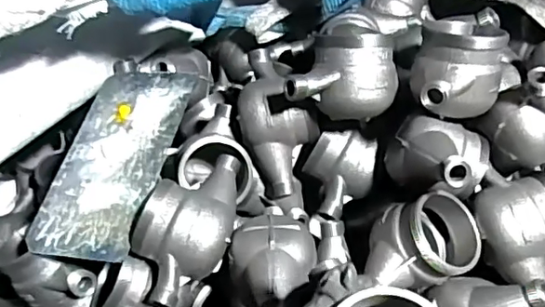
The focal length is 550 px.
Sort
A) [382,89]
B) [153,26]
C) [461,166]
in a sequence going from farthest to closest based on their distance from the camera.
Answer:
1. [153,26]
2. [382,89]
3. [461,166]

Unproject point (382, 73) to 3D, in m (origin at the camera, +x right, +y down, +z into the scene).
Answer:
(0.104, -0.075, 0.518)

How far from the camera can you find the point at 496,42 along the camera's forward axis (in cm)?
49.3

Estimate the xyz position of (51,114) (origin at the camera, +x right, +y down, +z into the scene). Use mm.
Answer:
(-247, -43, 614)

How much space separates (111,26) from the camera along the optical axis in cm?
65.6

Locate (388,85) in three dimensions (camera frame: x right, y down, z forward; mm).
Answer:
(113, -67, 535)

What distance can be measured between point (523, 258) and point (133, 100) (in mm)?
439

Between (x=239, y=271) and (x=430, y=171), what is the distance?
196 millimetres

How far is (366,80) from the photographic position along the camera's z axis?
1.709 feet

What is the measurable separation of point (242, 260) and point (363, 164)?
172 mm

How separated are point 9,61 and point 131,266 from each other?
0.825 ft

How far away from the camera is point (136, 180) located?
1.836 ft

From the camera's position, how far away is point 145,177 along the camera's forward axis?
56.0cm

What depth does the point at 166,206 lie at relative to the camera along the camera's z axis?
0.509 metres

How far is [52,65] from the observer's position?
607 millimetres

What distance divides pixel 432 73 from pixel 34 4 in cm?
35.8

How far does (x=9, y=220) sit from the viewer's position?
29.13 inches

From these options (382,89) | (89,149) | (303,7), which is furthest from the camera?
(303,7)

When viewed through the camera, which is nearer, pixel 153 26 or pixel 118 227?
pixel 118 227

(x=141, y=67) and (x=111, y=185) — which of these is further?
(x=141, y=67)

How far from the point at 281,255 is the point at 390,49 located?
0.222 meters

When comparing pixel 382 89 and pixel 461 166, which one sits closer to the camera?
pixel 461 166

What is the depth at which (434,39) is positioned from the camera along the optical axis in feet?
1.718
